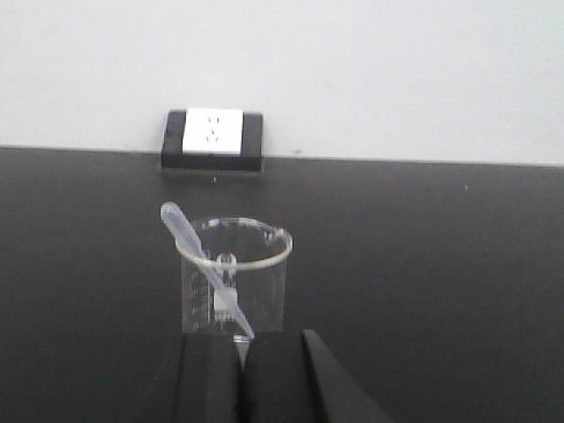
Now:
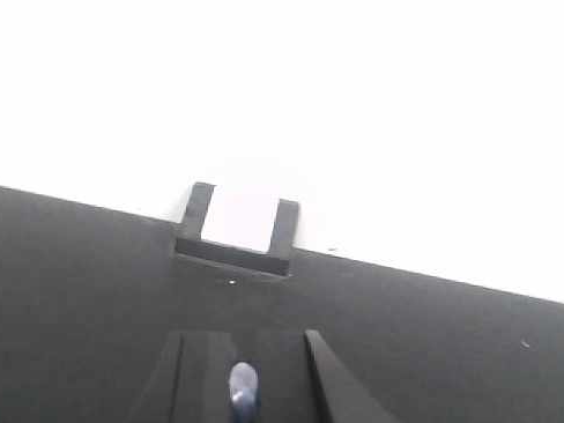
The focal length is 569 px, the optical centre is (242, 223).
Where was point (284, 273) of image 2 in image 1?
[258, 169]
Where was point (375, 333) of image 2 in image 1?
[338, 194]
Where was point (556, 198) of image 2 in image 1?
[474, 69]
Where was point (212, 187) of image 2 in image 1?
[184, 111]
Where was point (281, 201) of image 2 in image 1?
[245, 113]
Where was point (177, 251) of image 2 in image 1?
[163, 166]
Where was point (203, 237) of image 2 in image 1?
[185, 150]
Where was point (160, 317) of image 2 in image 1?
[157, 203]
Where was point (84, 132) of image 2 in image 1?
[67, 82]
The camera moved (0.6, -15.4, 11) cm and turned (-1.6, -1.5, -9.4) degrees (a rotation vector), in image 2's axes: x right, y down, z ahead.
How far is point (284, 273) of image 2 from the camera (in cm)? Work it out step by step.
In image 1: (258, 169)
Lens distortion: small
With the camera's turn undone = (258, 169) rotated by (1.6, 1.5, 9.4) degrees = (283, 157)
Shift in y = 157 - 273 = -116 px
Pixels from centre = 157 - 223 = -66 px
Depth = (focal length * move down - pixels from centre * move ahead) / shift = (569 * (-15.4) - (-66) * 11) / (-116) = (-8762.6 - (-726)) / (-116) = -8036.6 / (-116) = 69.3 cm
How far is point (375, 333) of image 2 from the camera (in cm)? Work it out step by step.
In image 1: (338, 194)
Lens distortion: small
With the camera's turn undone = (338, 194) rotated by (1.6, 1.5, 9.4) degrees = (358, 195)
Shift in y = 195 - 333 = -138 px
Pixels from centre = 195 - 223 = -28 px
Depth = (focal length * move down - pixels from centre * move ahead) / shift = (569 * (-15.4) - (-28) * 11) / (-138) = (-8762.6 - (-308)) / (-138) = -8454.6 / (-138) = 61.3 cm
